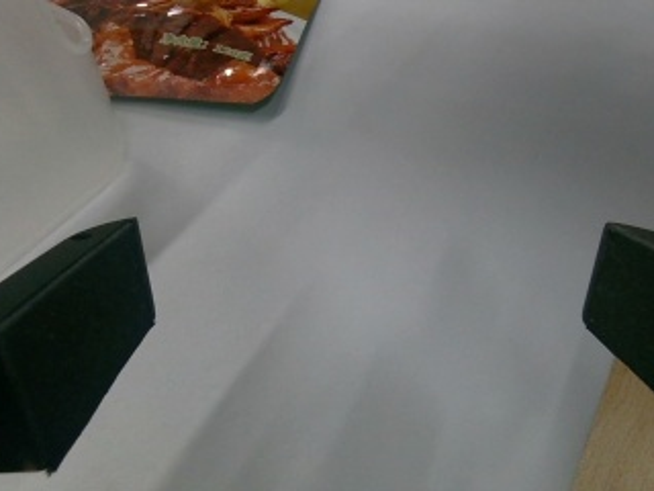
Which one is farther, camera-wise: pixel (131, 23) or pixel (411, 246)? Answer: pixel (131, 23)
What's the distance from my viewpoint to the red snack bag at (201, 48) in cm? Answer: 20.8
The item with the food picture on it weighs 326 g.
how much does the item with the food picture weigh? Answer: 326 g
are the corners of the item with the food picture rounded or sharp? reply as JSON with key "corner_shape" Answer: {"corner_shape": "rounded"}
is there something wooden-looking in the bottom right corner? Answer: Yes, a light wood-coloured surface shows in that corner.
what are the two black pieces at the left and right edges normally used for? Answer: gripping and holding objects
